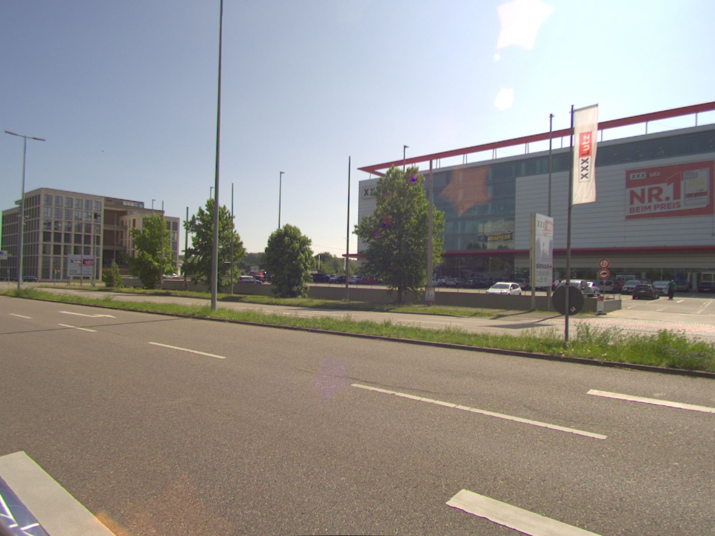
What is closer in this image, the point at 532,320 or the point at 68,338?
the point at 68,338

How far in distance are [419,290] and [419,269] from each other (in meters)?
1.75

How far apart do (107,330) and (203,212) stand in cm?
4001

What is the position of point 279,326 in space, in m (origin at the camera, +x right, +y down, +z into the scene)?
(-2.19, 1.58, 12.34)

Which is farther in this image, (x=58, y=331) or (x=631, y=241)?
(x=631, y=241)

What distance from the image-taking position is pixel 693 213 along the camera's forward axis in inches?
2726

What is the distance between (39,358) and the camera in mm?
7880

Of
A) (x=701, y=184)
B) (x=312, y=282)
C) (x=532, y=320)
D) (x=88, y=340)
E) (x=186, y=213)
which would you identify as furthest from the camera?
(x=701, y=184)

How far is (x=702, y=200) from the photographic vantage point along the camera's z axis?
68.6m

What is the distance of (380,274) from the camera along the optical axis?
1233 inches

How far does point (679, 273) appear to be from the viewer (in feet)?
231

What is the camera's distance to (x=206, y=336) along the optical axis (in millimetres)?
10939

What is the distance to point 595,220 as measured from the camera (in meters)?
77.9

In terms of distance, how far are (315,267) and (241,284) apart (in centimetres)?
1845

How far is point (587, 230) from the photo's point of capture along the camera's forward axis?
7875cm

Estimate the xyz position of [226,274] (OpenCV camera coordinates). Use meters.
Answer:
(-14.73, 0.66, 49.75)

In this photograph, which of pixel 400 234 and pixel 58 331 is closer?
pixel 58 331

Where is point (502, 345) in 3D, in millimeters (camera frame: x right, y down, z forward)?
(2797, 1444, 8686)

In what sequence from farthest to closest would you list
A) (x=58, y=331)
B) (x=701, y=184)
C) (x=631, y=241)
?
(x=631, y=241) → (x=701, y=184) → (x=58, y=331)

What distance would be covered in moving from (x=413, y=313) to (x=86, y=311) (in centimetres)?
1632

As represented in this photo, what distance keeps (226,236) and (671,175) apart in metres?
68.3

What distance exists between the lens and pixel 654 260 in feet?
237

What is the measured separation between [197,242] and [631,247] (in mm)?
67727
